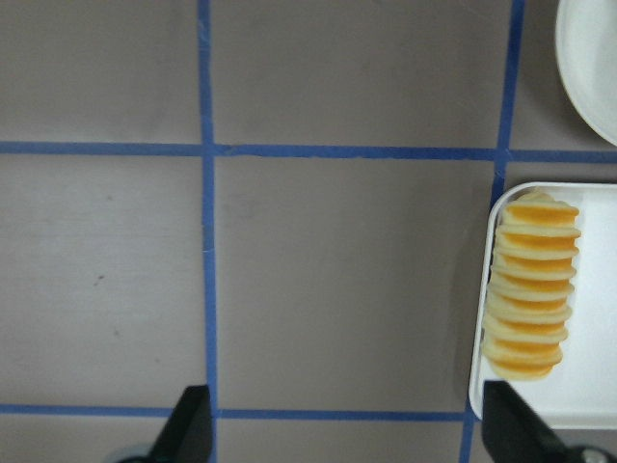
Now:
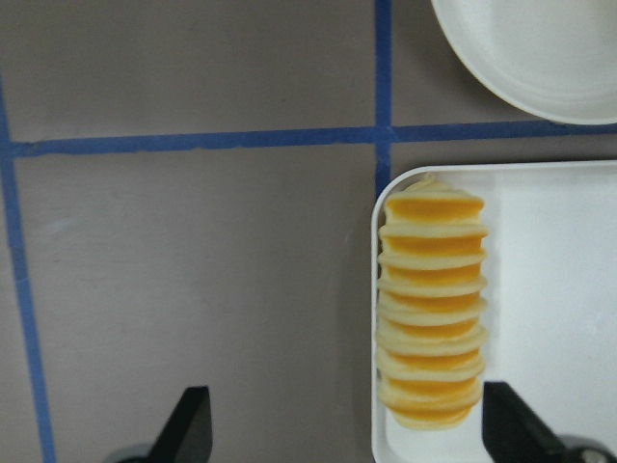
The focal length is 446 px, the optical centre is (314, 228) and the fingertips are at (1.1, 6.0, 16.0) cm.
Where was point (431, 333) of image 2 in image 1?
[534, 307]
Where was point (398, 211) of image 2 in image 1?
[517, 215]
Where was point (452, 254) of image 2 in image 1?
[557, 249]
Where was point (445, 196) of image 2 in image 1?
[555, 206]
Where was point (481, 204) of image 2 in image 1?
[577, 213]
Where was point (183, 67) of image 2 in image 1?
[355, 95]
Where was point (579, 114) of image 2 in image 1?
out of view
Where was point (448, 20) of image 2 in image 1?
[567, 76]
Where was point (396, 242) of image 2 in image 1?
[514, 238]
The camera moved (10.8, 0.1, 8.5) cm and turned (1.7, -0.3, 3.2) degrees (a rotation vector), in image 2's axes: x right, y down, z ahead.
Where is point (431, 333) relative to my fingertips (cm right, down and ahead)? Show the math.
Match in image 1: (534, 307)
Lens distortion: small
Without the rotation = (534, 307) rotated by (-1.7, 0.3, -3.2) degrees = (543, 308)
Parallax in x = 543 - 431 = 112 px
Pixels from centre = 543 - 314 = 229 px
Depth = (focal length × move right - pixels from centre × move ahead) / parallax = (446 × 10.8 - 229 × 8.5) / 112 = (4816.8 - 1946.5) / 112 = 2870.3 / 112 = 25.6 cm
Right of the camera = (x - centre x) × depth / focal length = (431 - 314) × 25.6 / 446 = 6.7 cm
Down from the camera = (y - centre y) × depth / focal length = (333 - 228) × 25.6 / 446 = 6.0 cm
From the fingertips = (right, down, depth) - fingertips = (6.7, 6.0, 25.6) - (1.1, 6.0, 16.0) = (5.6, 0.0, 9.6) cm
Is that point where the fingertips would close? no
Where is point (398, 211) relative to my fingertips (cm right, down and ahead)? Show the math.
Match in image 1: (517, 215)
Lens distortion: small
Without the rotation = (517, 215) rotated by (-1.7, 0.3, -3.2) degrees = (519, 217)
Parallax in x = 519 - 398 = 121 px
Pixels from centre = 519 - 314 = 205 px
Depth = (focal length × move right - pixels from centre × move ahead) / parallax = (446 × 10.8 - 205 × 8.5) / 121 = (4816.8 - 1742.5) / 121 = 3074.3 / 121 = 25.4 cm
Right of the camera = (x - centre x) × depth / focal length = (398 - 314) × 25.4 / 446 = 4.8 cm
Down from the camera = (y - centre y) × depth / focal length = (211 - 228) × 25.4 / 446 = -1.0 cm
From the fingertips = (right, down, depth) - fingertips = (4.8, -1.0, 25.4) - (1.1, 6.0, 16.0) = (3.7, -7.0, 9.4) cm
Is that point where the fingertips would close? no
